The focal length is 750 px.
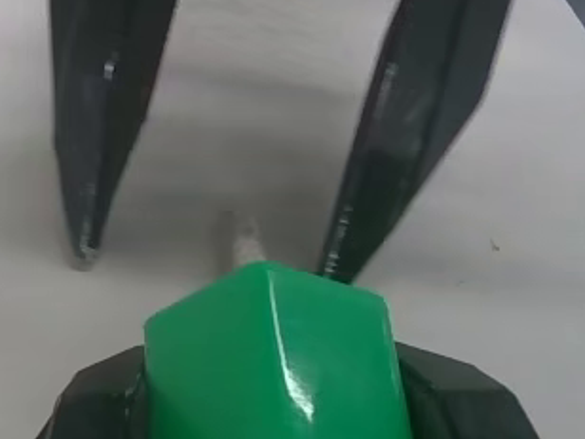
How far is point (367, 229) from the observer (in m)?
0.112

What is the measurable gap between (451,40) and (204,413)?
0.066 metres

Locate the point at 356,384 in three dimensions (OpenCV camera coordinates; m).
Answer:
(0.006, 0.017, 0.077)

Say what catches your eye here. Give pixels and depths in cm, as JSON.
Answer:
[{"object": "green block", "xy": [282, 417], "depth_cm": 7.1}]

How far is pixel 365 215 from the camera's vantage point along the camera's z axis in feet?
0.368

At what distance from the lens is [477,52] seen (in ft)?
0.372

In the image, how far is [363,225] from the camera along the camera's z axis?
0.368ft

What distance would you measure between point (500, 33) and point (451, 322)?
0.144ft

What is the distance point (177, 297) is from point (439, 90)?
4.8 cm

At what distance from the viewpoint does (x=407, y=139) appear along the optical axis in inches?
4.37

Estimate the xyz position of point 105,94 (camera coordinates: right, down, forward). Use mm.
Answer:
(-28, -19, 112)

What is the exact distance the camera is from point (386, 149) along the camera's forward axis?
0.111 metres

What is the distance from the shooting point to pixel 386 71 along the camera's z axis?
114mm

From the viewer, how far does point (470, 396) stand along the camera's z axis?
0.257 ft

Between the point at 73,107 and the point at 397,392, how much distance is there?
6.5cm
